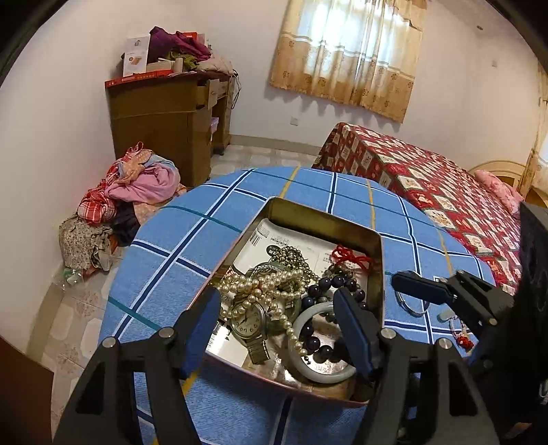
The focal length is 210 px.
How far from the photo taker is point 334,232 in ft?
0.850

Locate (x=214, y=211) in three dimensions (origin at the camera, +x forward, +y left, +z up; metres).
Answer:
(0.277, 0.080, 0.015)

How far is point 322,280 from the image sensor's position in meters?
0.202

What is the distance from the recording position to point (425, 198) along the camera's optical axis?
0.502 meters

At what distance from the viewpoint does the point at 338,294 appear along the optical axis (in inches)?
4.16

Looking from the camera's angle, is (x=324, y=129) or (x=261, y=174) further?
(x=324, y=129)

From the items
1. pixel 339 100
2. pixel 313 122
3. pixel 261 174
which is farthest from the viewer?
pixel 313 122

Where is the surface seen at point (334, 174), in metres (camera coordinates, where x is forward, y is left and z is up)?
(0.430, -0.128, 0.104)

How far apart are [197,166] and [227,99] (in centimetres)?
82.5

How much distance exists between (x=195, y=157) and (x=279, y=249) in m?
1.054

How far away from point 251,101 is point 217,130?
0.495 meters

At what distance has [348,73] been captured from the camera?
1582 mm

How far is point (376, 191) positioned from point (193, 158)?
999 millimetres

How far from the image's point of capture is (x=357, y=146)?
94.1cm

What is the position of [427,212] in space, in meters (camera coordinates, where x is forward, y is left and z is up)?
(0.456, -0.408, 0.033)

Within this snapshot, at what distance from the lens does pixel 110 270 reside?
784 mm

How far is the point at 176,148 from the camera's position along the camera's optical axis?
3.369 feet

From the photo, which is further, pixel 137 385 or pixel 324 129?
pixel 324 129

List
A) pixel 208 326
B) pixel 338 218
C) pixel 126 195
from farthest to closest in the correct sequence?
pixel 126 195
pixel 338 218
pixel 208 326

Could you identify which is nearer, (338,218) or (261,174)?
(338,218)

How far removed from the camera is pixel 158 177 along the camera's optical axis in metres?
0.948

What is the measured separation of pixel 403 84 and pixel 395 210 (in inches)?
85.88

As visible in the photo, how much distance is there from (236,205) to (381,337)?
0.256 metres
